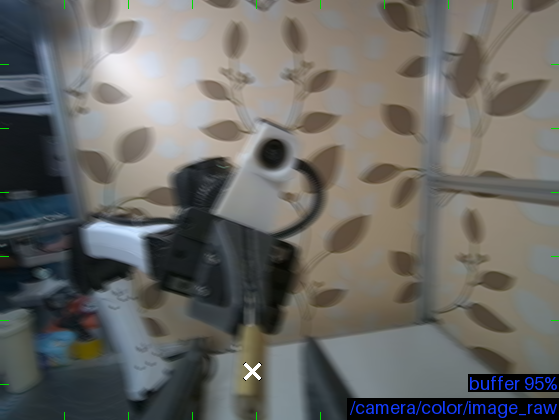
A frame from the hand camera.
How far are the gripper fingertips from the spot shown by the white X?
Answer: ~0.4 inches
